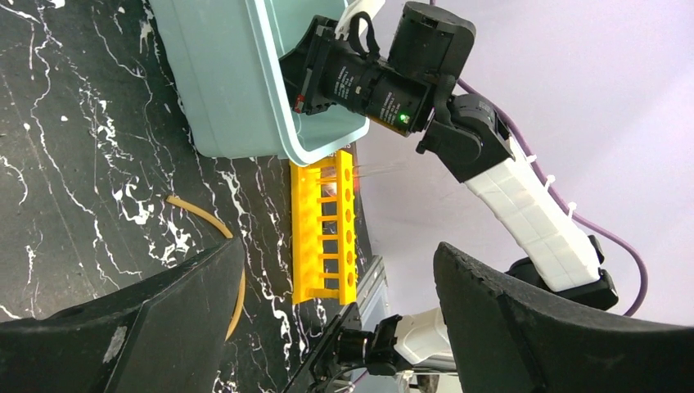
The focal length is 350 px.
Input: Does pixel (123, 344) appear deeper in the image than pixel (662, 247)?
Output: No.
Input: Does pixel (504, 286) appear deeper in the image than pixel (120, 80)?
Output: No.
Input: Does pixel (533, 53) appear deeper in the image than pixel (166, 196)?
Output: Yes.
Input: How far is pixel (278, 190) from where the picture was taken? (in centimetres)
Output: 53.9 cm.
